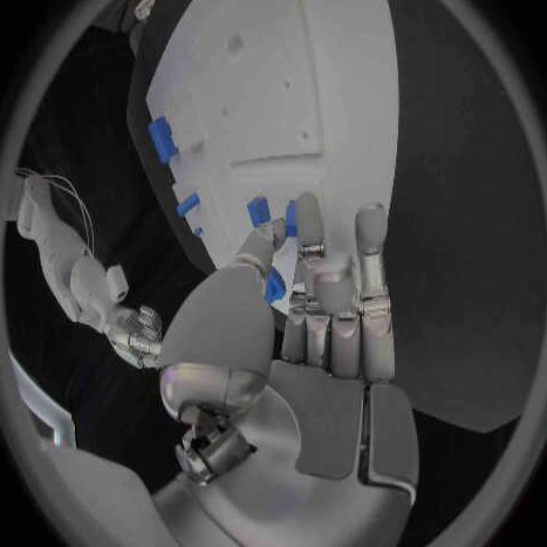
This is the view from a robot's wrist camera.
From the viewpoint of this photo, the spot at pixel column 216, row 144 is 0.157 m away.
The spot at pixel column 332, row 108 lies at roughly 0.085 m from the camera.
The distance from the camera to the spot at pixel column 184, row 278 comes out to 1.160 m.
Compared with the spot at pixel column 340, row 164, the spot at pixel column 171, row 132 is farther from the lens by 0.076 m.
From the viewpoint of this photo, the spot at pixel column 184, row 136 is 0.160 m away.
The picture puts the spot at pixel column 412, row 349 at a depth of 0.165 m.
